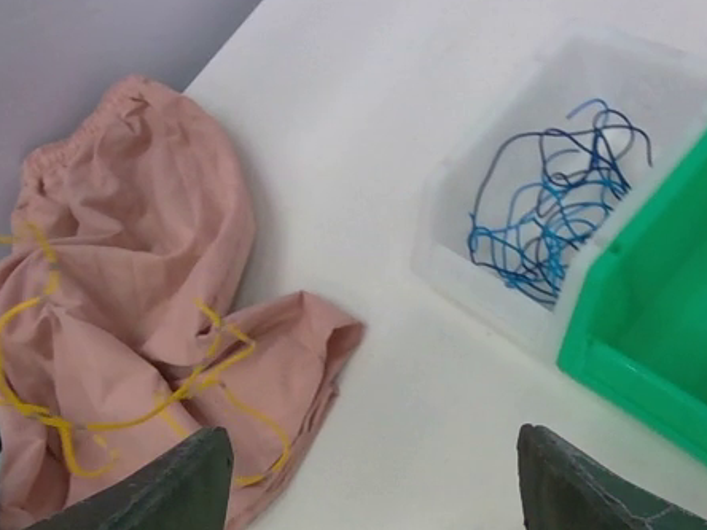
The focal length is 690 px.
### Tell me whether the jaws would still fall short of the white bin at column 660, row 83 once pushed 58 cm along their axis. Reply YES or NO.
NO.

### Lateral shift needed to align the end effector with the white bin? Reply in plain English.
The lateral offset of the white bin from the gripper fingertips is 16.8 cm right.

